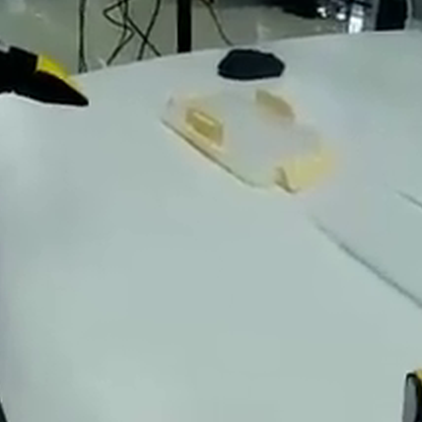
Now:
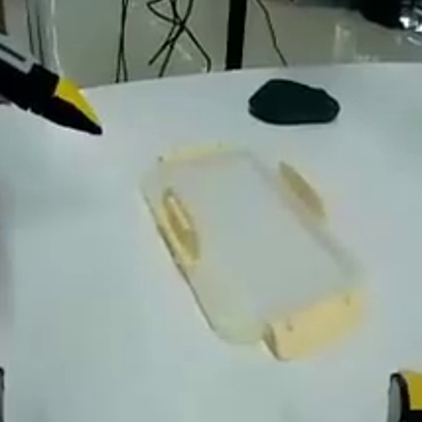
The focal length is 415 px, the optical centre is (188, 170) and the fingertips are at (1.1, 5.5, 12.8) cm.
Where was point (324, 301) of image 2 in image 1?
[311, 158]
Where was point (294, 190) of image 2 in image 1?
[270, 107]
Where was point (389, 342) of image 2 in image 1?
[364, 181]
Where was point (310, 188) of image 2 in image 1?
[283, 101]
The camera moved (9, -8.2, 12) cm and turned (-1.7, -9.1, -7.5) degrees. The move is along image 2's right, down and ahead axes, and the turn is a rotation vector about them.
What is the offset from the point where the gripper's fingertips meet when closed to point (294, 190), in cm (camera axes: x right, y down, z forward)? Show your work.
In image 1: (270, 107)
Lens distortion: small
With the camera's turn undone = (270, 107) rotated by (1.7, 9.1, 7.5) degrees = (351, 107)
Shift in y = 107 − 190 = -83 px
Pixels from centre = 107 − 170 = -63 px
Depth = (focal length × move down − pixels from centre × move ahead) ÷ shift = (415 × (-8.2) − (-63) × 12) ÷ (-83) = (-3403 − (-756)) ÷ (-83) = -2647 ÷ (-83) = 31.9 cm
Right of the camera ≈ 8.3 cm
Down from the camera ≈ 1.6 cm
From the fingertips = (right, down, depth) − fingertips = (8.3, 1.6, 31.9) − (1.1, 5.5, 12.8) = (7.2, -3.9, 19.1) cm
Between the fingers? no
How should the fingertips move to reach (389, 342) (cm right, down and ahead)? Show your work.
In image 1: (364, 181)
Lens distortion: too large to triangulate
Estimated depth ≈ 21.5 cm
Right of the camera ≈ 12.2 cm
Down from the camera ≈ 10.4 cm
From the fingertips = (right, down, depth) − fingertips = (12.2, 10.4, 21.5) − (1.1, 5.5, 12.8) = (11.1, 4.9, 8.7) cm
Between the fingers? no
